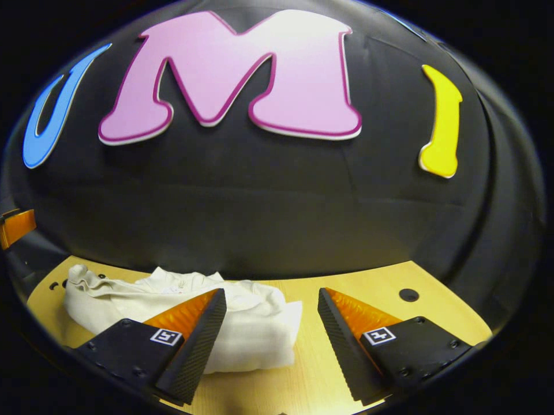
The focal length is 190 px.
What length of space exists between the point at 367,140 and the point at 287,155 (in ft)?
0.418

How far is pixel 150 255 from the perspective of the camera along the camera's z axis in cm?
32.6

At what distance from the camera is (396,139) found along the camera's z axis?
240mm

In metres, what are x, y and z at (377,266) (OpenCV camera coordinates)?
(0.270, 0.175, 0.419)

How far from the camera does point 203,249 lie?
32.4 cm

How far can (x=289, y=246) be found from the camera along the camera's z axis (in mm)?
339

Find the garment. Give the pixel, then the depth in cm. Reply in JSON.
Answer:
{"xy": [247, 328], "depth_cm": 23.7}

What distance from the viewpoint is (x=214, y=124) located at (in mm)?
197

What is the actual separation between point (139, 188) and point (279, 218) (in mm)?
235

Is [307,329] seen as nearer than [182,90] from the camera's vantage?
No

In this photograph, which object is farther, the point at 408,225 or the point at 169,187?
the point at 408,225

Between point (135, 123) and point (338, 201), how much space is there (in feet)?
1.086

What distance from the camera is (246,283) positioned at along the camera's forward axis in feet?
1.191

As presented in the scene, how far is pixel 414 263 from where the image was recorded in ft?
1.403

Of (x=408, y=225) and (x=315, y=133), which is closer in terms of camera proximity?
(x=315, y=133)

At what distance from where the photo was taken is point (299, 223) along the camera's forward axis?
1.008ft

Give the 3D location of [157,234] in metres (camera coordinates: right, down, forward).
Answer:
(-0.224, 0.057, 0.292)

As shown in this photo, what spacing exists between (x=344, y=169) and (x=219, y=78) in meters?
0.225
